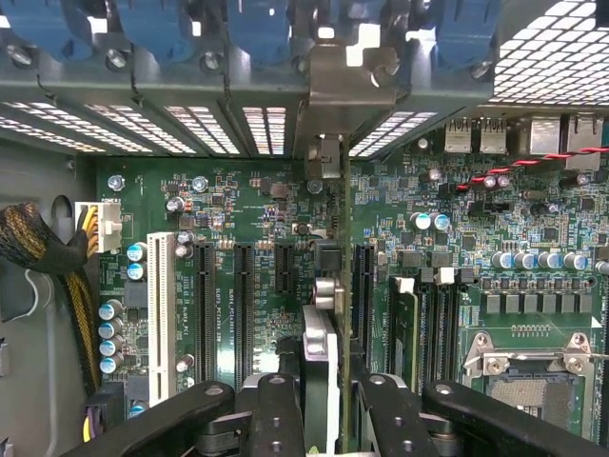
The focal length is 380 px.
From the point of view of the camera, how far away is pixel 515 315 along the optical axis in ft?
0.667

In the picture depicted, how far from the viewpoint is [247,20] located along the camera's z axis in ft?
0.235

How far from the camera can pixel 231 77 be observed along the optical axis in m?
0.084

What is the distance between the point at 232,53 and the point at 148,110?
34 mm

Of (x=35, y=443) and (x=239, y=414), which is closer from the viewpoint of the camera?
(x=239, y=414)

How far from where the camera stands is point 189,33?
0.250 ft

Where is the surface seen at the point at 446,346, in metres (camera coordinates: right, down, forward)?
(0.076, 0.060, 0.198)

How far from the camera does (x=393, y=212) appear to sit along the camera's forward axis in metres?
0.197

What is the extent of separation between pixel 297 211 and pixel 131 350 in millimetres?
112

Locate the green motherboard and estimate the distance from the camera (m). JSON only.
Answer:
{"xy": [247, 220], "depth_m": 0.193}

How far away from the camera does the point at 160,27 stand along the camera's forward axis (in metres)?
0.071

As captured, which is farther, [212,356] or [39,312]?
[212,356]

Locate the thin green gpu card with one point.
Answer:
[345,286]

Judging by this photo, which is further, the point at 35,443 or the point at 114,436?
the point at 35,443

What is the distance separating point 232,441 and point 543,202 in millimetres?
196

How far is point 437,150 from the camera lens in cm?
19.1

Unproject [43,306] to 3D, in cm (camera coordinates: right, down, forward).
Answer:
(-10.4, 2.9, 14.8)

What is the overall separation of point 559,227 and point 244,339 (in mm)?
181

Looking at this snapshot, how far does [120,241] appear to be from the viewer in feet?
0.614
